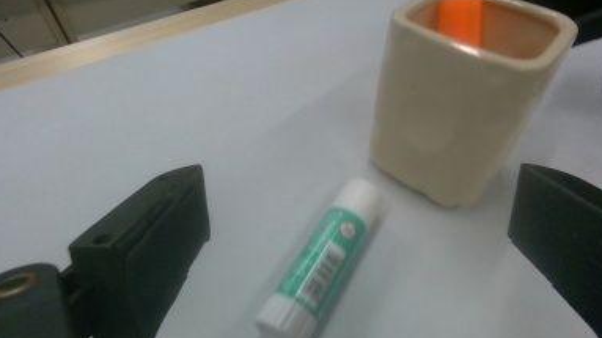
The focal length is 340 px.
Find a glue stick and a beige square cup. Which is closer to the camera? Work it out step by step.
Glue stick: at (294, 310), depth: about 14.9 cm
Beige square cup: at (437, 107), depth: about 17.4 cm
Comparison: 14.9 < 17.4
Closer: glue stick
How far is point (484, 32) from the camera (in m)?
0.21
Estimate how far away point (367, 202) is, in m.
0.20
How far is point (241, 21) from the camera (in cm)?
41.1
